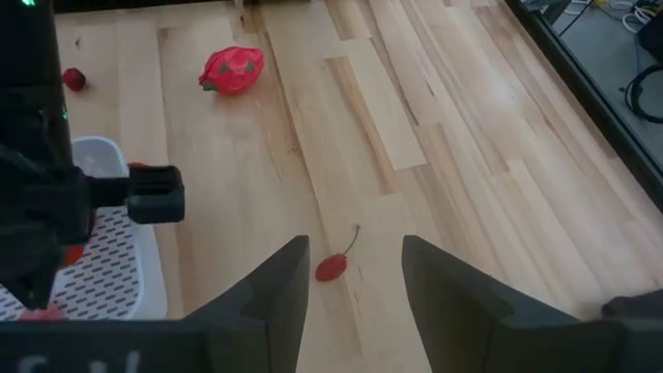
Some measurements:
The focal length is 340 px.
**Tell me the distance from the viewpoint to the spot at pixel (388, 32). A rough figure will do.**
The distance between the camera and the spot at pixel (388, 32) comes out to 473 millimetres.

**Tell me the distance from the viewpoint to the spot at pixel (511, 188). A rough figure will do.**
The distance between the camera and the spot at pixel (511, 188) comes out to 380 millimetres.

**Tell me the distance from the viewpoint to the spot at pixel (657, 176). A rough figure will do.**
The distance between the camera and the spot at pixel (657, 176) comes out to 390 millimetres.

